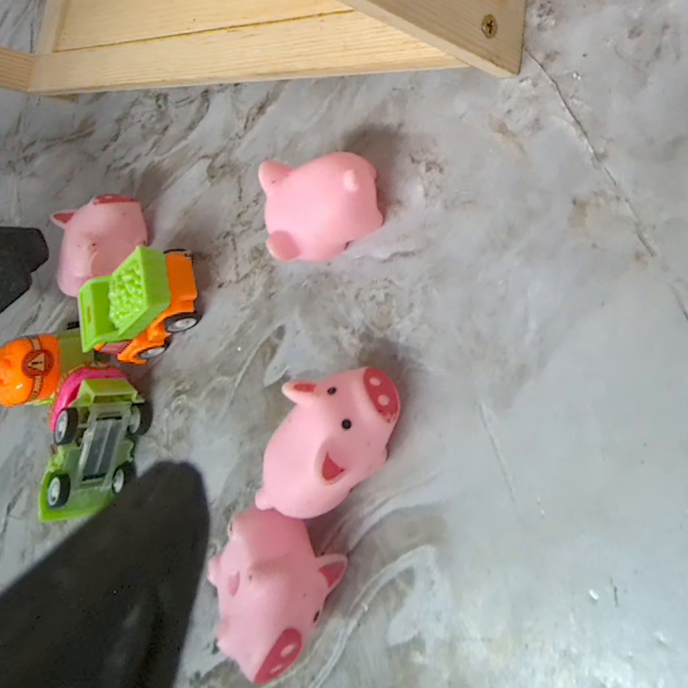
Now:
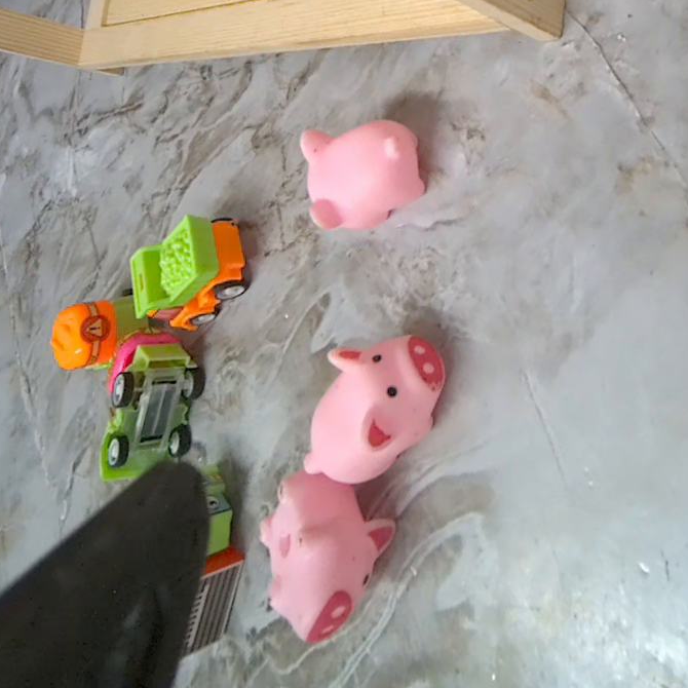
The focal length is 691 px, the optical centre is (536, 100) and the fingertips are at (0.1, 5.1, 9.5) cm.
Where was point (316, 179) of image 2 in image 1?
[274, 210]
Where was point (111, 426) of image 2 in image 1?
[51, 465]
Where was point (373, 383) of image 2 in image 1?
[327, 415]
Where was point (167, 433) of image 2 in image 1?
[111, 471]
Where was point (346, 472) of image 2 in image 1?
[298, 507]
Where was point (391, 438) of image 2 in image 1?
[345, 471]
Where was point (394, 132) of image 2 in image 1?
[354, 165]
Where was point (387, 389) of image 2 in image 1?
[342, 421]
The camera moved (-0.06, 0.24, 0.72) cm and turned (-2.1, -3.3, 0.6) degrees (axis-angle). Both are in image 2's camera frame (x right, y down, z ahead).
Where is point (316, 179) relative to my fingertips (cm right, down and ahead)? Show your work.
Match in image 1: (274, 210)
Lens distortion: small
Corrected for the turn = (274, 210) rotated by (2.1, 3.3, -0.6) degrees = (321, 185)
Shift in y = 185 − 179 = 6 px, too small to triangulate
Depth ≈ 23.7 cm
Right of the camera ≈ -7.5 cm
Down from the camera ≈ 2.5 cm
From the fingertips = (right, down, depth) − fingertips = (-7.5, 2.5, 23.7) − (0.1, 5.1, 9.5) = (-7.6, -2.6, 14.2) cm
If I closed now, would that point be between the fingertips? no
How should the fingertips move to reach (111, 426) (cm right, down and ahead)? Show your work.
Match in image 1: (51, 465)
Lens distortion: small
Corrected for the turn = (51, 465) rotated by (2.1, 3.3, -0.6) degrees = (120, 425)
Shift in x = 120 − 111 = 9 px, too small to triangulate
Depth ≈ 28.0 cm
Right of the camera ≈ -17.3 cm
Down from the camera ≈ 12.4 cm
From the fingertips = (right, down, depth) − fingertips = (-17.3, 12.4, 28.0) − (0.1, 5.1, 9.5) = (-17.4, 7.3, 18.5) cm
If I closed now, would that point be between the fingertips? no
